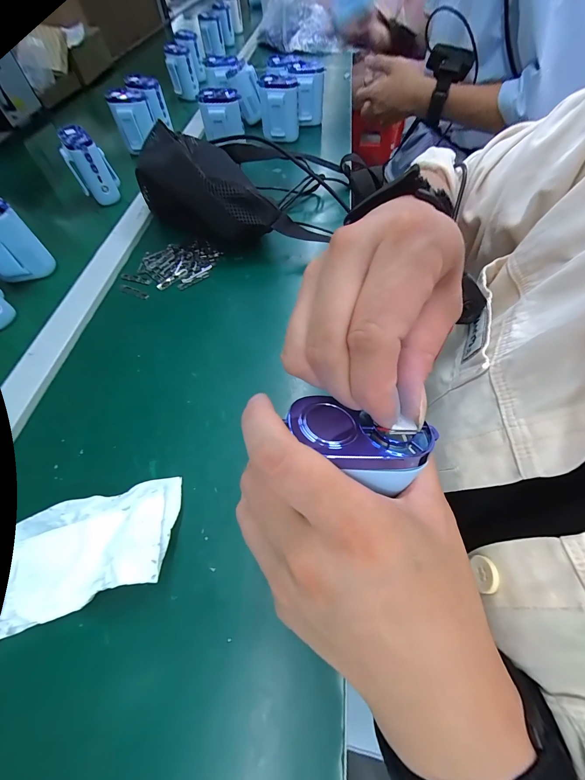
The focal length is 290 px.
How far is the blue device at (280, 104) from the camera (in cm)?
53.2
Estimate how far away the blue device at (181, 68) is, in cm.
69.8
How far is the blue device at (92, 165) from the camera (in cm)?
44.6
